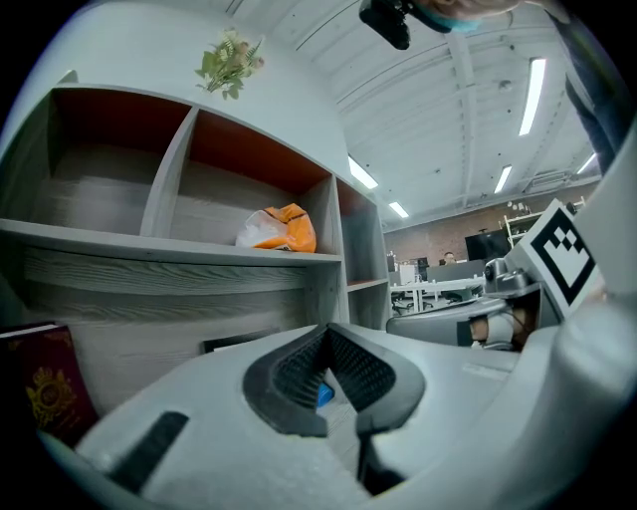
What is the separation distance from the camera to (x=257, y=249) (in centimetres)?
18.2

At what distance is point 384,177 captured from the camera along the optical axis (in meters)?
2.80

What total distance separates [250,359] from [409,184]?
12.909 ft

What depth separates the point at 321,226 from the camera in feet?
1.16

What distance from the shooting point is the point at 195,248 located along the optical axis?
0.13 metres

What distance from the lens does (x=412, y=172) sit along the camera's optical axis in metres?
2.60

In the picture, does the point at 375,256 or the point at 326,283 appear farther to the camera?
the point at 375,256

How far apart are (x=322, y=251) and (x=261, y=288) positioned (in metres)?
0.16

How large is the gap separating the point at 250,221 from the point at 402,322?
0.23m

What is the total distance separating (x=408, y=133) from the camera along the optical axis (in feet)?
5.59

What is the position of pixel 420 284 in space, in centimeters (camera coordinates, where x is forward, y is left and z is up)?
(213.3, -156.4, -49.2)

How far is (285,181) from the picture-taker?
1.162 ft

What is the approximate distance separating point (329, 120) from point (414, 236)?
16.916 ft

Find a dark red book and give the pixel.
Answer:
(45, 383)

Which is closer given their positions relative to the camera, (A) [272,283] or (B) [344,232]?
(A) [272,283]

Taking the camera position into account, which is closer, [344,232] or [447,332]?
[447,332]

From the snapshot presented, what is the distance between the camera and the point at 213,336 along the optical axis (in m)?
0.22

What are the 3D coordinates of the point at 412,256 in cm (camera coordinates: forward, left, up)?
(476.7, -311.9, -9.8)
